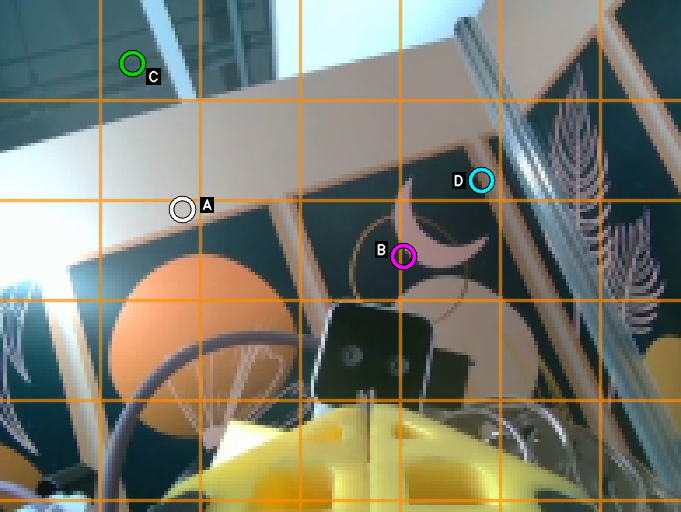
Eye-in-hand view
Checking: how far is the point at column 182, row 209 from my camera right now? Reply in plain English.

821 millimetres.

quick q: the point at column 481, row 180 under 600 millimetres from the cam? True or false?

False

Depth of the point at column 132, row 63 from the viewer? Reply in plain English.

Approximately 2969 millimetres.

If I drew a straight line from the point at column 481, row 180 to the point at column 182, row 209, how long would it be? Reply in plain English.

488 millimetres

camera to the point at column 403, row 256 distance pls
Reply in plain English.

842 millimetres from the camera.

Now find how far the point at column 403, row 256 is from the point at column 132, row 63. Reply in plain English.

About 2705 millimetres, straight-line.

